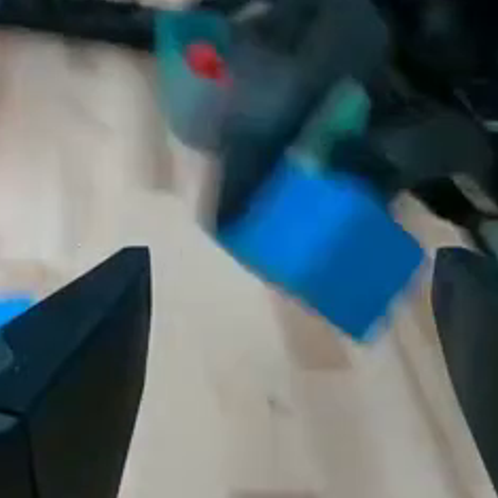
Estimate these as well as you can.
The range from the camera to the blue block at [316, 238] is 17.1 cm.
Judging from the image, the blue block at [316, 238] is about 4.7 cm long.
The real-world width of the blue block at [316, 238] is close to 3.3 cm.
